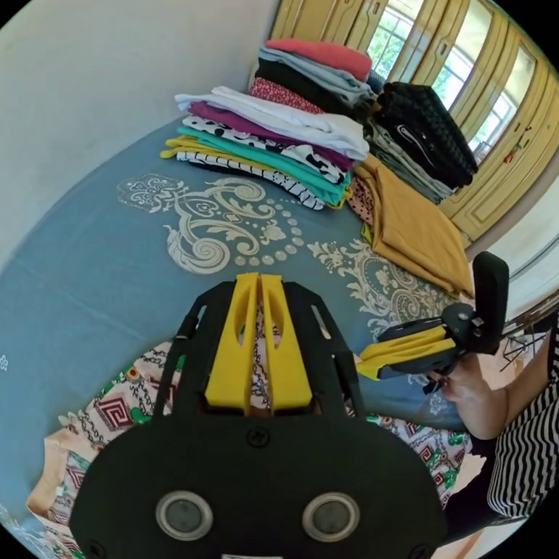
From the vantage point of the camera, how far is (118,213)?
0.862 feet

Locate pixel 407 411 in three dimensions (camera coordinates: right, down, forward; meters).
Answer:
(0.219, 0.215, 0.261)

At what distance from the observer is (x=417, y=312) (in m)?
0.365

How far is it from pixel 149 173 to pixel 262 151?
9.10 inches

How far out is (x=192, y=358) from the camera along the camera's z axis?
69 mm

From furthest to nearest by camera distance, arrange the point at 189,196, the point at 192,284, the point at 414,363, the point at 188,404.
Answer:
the point at 189,196 > the point at 192,284 > the point at 414,363 > the point at 188,404

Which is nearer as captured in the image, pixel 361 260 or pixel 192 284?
pixel 192 284

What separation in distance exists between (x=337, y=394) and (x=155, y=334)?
0.731 ft

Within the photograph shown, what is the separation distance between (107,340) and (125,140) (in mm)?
473

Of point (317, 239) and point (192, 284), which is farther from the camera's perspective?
point (317, 239)

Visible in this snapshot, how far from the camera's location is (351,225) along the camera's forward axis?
0.418m

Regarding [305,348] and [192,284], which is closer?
[305,348]

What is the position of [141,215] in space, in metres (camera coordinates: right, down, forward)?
(-0.224, -0.107, 0.276)

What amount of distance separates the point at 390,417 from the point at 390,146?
742 millimetres

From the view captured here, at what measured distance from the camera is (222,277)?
0.895 feet

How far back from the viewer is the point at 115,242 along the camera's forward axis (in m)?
0.240

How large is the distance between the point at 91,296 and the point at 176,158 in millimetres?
338

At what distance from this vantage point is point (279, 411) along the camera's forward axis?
0.061 m

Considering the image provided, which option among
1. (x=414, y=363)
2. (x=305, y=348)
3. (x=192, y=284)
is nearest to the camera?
(x=305, y=348)

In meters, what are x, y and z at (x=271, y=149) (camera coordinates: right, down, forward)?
(-0.009, -0.225, 0.314)

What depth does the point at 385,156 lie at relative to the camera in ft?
1.901

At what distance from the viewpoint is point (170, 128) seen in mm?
426

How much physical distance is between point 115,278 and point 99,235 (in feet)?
0.298
